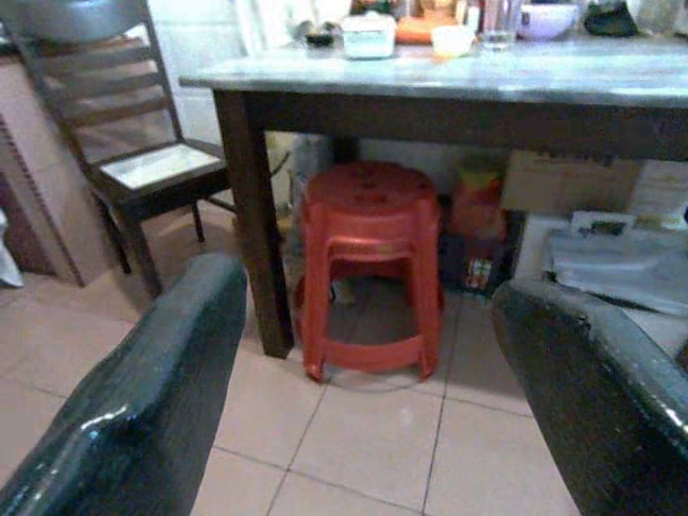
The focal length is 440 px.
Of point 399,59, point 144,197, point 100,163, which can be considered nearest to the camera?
point 399,59

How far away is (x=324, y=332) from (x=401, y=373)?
9.60 inches

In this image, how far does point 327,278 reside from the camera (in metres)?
0.929

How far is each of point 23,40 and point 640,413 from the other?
1468 millimetres

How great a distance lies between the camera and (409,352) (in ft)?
3.298

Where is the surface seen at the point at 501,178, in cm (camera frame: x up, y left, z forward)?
(20.6, -41.3, 118.7)

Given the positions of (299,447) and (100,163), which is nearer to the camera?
(299,447)

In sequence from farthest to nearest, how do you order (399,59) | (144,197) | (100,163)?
1. (100,163)
2. (144,197)
3. (399,59)

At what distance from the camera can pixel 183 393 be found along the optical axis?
2.59 inches

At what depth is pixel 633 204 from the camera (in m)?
1.103

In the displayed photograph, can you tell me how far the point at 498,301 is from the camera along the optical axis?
0.353ft

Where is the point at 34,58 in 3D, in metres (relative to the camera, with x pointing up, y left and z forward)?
(0.507, 0.815, 1.126)

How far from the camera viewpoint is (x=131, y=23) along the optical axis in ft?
4.099

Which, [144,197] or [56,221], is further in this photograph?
[56,221]

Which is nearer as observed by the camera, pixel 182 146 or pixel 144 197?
pixel 144 197

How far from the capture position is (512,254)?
1.256 m

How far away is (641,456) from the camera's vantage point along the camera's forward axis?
6.0 cm

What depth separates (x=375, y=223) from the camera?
0.856 meters

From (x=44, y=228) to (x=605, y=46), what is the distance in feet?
5.088

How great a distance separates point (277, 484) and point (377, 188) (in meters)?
0.641

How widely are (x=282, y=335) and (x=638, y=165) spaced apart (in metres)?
0.959

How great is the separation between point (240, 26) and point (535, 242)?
3.438ft

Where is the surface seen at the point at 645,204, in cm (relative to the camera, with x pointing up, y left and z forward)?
(12.6, -74.7, 109.9)
